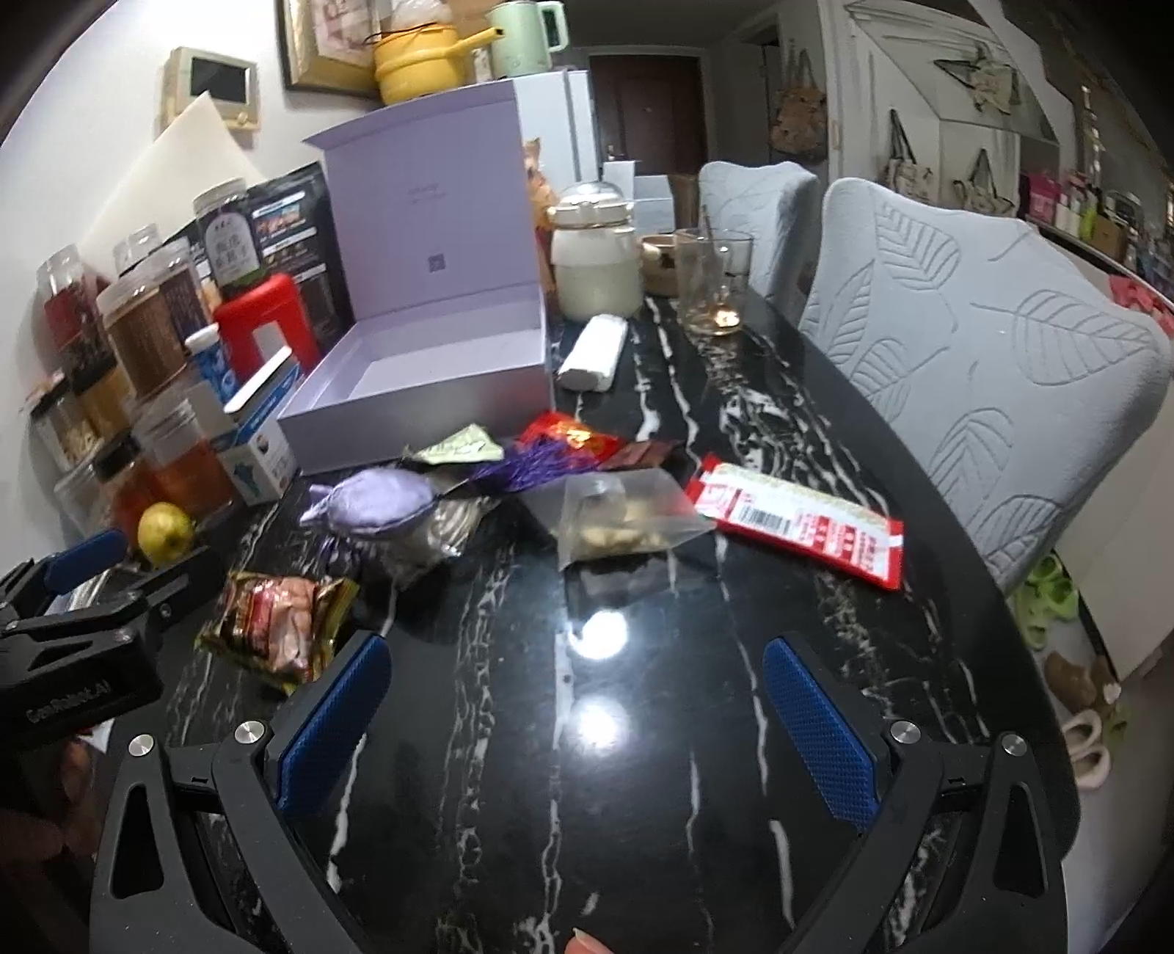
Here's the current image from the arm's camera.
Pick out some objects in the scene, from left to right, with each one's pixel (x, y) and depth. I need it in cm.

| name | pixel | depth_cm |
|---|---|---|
| lavender gift box | [431, 212] | 39.6 |
| clear plastic pouch | [592, 516] | 21.3 |
| glass jar | [595, 252] | 41.5 |
| drinking glass | [713, 268] | 39.1 |
| gray upholstered chair | [778, 205] | 49.2 |
| red and white packet | [855, 539] | 21.7 |

